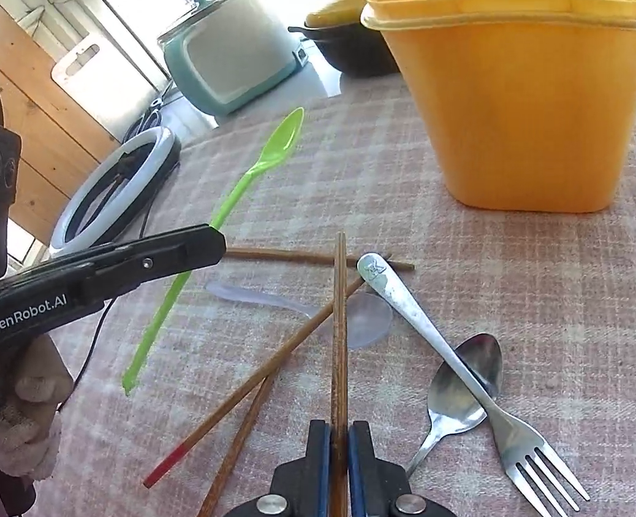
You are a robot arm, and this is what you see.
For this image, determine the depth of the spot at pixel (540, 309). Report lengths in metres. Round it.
Depth: 0.17 m.
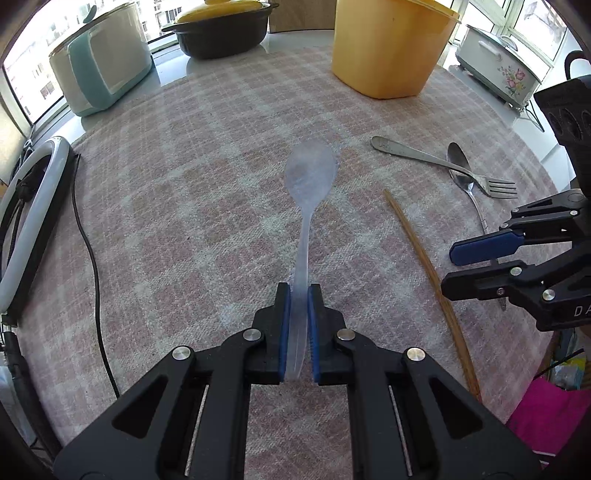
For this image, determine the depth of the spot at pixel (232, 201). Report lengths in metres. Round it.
Depth: 0.15 m.
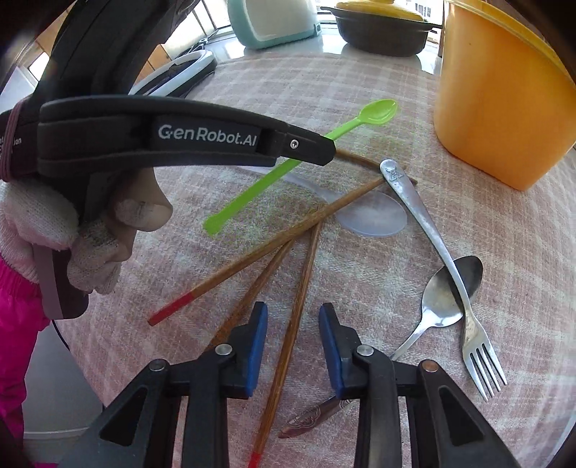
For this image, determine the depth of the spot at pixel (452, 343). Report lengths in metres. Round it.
Depth: 0.10 m.
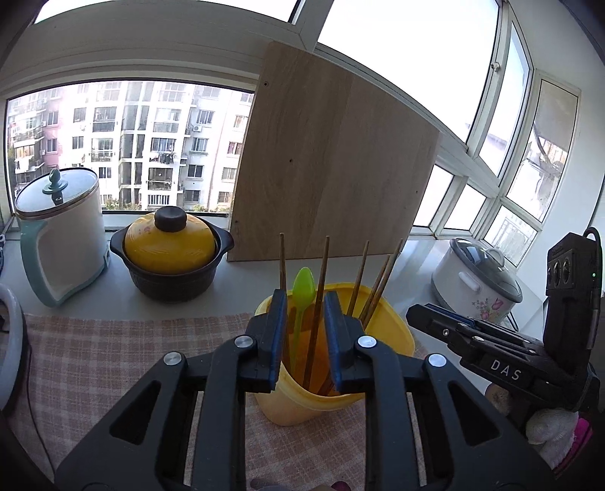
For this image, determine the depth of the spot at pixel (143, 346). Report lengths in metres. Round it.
Depth: 0.23 m.
